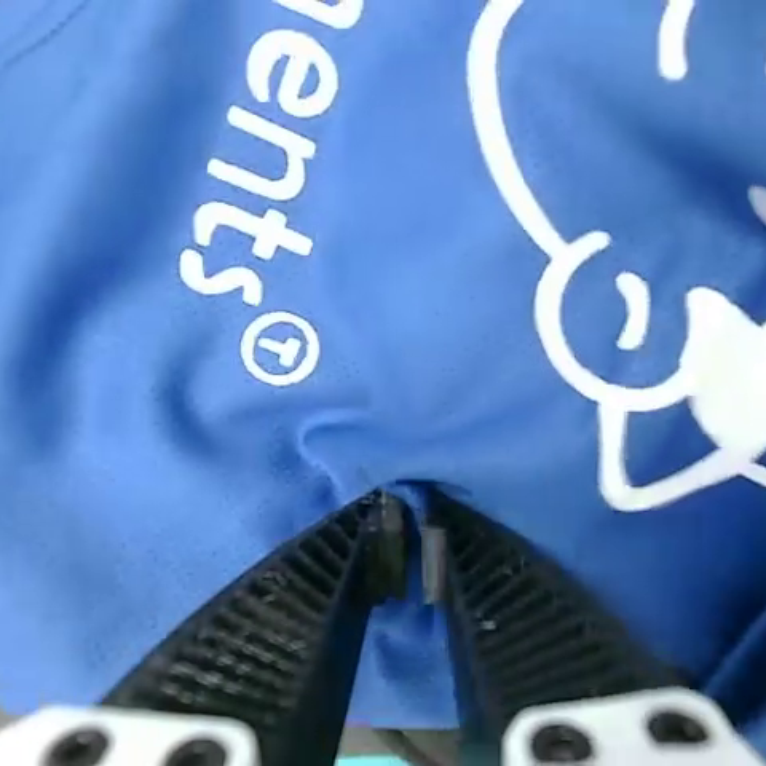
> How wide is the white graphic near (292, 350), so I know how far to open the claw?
Around 0.016 m
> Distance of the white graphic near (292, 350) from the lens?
Around 0.143 m
